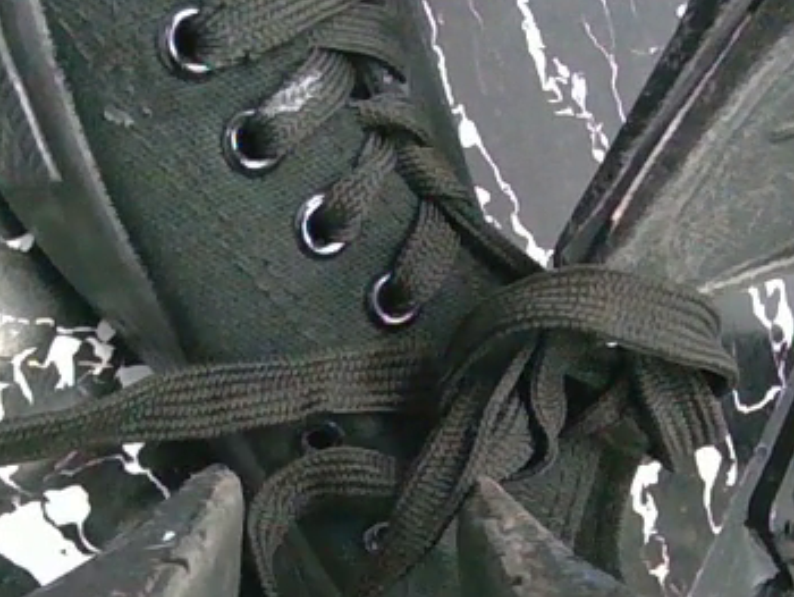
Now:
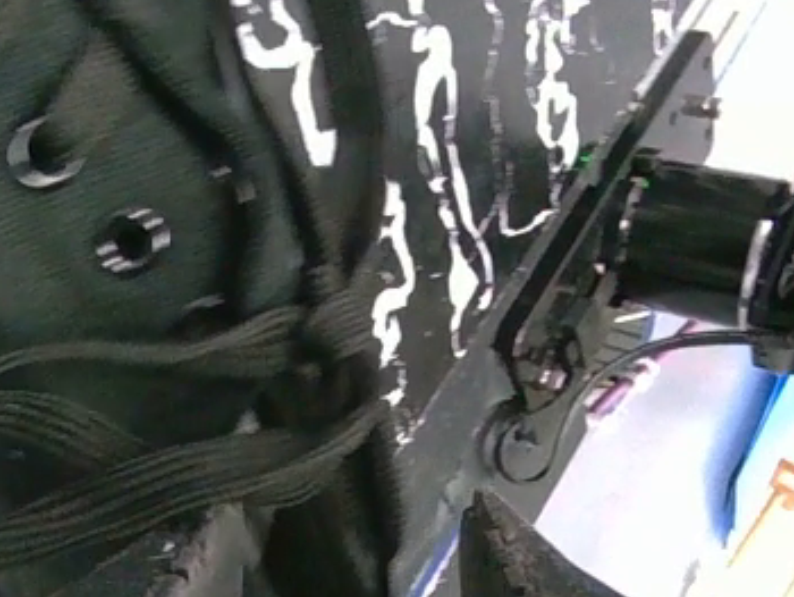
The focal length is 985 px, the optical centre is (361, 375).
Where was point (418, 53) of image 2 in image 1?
hidden
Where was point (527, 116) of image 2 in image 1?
[742, 301]
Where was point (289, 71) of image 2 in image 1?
hidden
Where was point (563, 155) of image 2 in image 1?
[782, 333]
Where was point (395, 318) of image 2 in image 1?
[650, 495]
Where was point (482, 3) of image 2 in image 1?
hidden
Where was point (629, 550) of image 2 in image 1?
out of view
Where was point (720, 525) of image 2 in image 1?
out of view
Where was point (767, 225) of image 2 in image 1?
out of view
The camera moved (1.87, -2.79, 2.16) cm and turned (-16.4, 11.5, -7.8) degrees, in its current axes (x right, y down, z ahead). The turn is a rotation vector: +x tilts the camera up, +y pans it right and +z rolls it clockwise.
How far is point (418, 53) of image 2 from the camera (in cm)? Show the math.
Match in image 1: hidden, so can't triangulate
Depth by eye ≈ 26.6 cm
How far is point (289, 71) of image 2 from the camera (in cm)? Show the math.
Match in image 1: hidden, so can't triangulate
Depth by eye ≈ 22.6 cm
